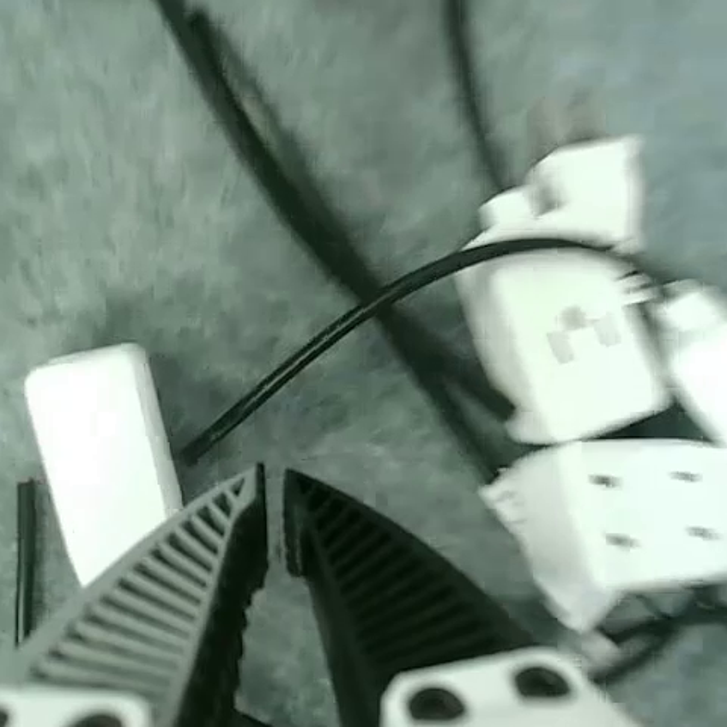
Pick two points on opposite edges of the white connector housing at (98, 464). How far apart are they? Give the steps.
True span ≈ 2.3 cm
Opposite edges: (47, 477), (167, 447)
Span in the image = √((167 - 47)² + (477 - 447)²) = 124 px
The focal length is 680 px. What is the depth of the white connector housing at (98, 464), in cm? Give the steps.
Depth = focal length × true span / span in the image = 680 × 2.3 / 124 = 12.6 cm
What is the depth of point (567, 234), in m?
0.15
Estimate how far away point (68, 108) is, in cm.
15.0
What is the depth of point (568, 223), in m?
0.15
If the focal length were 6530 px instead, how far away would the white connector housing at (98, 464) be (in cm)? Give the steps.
Depth = focal length × true span / span in the image = 6530 × 2.3 / 124 = 121.1 cm
